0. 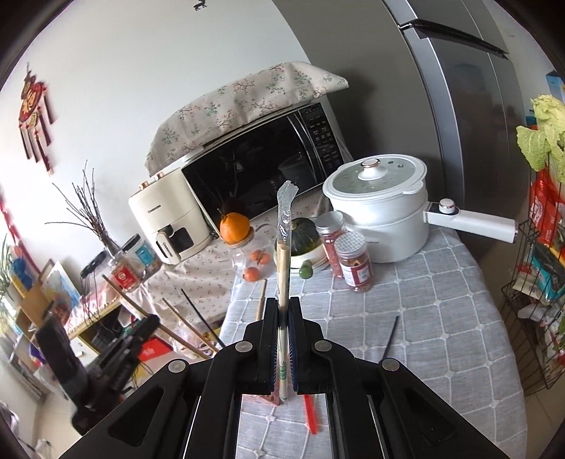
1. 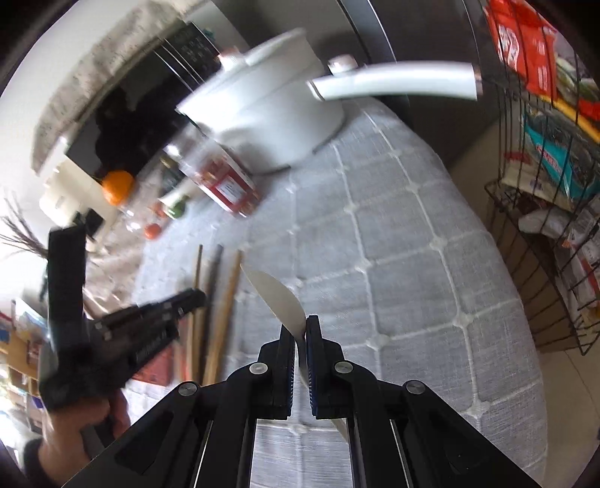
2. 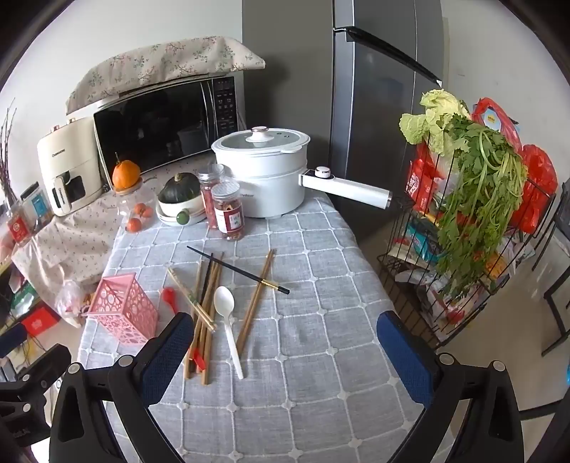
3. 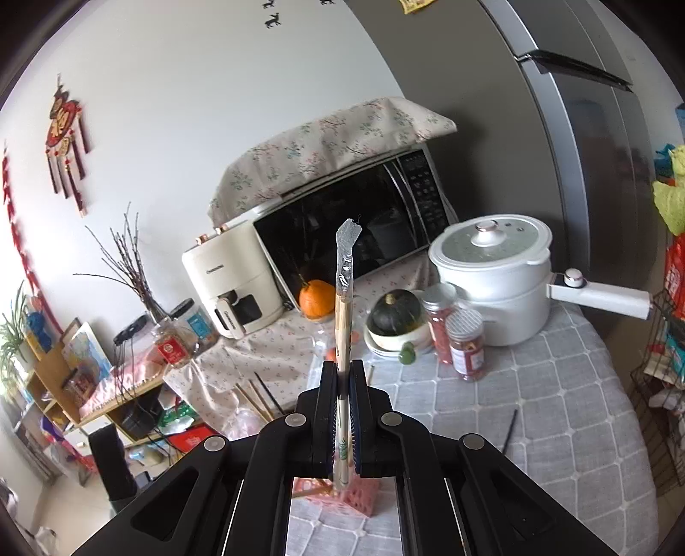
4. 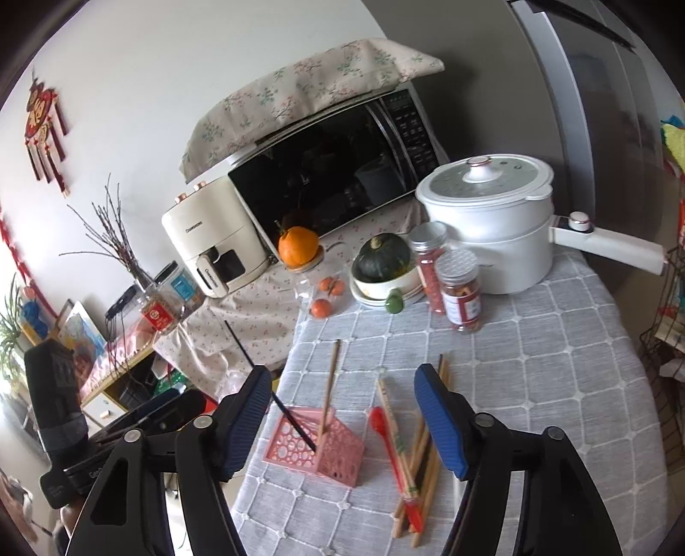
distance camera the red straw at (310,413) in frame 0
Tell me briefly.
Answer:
Depth: 26.5 cm.
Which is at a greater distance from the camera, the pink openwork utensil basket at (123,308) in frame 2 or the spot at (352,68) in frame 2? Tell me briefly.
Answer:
That's the spot at (352,68) in frame 2.
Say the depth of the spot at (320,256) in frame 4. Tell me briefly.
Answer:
The spot at (320,256) in frame 4 sits about 50.5 cm away.
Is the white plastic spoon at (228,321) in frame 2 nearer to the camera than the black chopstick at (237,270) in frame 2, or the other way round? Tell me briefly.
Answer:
That's the white plastic spoon.
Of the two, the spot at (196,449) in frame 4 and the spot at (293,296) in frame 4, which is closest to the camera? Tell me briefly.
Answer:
Going with the spot at (196,449) in frame 4.
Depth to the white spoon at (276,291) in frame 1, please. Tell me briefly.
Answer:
That's 13.7 cm.
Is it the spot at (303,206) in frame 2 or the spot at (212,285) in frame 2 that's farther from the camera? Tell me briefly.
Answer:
The spot at (303,206) in frame 2 is further.
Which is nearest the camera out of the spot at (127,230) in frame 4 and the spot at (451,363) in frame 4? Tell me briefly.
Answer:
That's the spot at (451,363) in frame 4.
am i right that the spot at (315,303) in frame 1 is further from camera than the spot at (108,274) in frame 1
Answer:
no
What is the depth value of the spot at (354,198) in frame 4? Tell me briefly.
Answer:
About 56.4 cm from the camera.
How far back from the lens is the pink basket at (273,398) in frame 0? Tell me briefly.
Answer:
It's 29.5 cm away.
